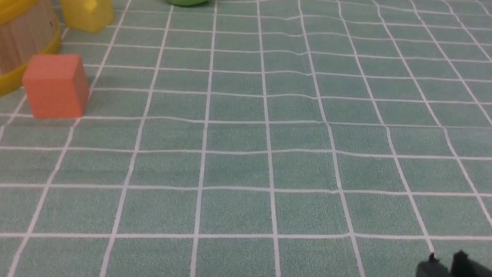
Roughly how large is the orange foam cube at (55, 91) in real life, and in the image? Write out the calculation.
True span ≈ 4.8 cm
Edge pixels: (55, 54), (55, 118)
Apparent span = 118 - 54 = 64 px
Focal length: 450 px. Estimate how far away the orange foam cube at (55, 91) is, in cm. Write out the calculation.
Distance from the camera = focal length × true span / apparent span = 450 × 4.8 / 64 = 33.8 cm
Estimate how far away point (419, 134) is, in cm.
35.7
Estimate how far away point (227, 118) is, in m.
0.363
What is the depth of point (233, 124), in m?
0.357
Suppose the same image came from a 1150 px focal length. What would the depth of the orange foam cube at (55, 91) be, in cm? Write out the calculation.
Distance from the camera = focal length × true span / apparent span = 1150 × 4.8 / 64 = 86.2 cm
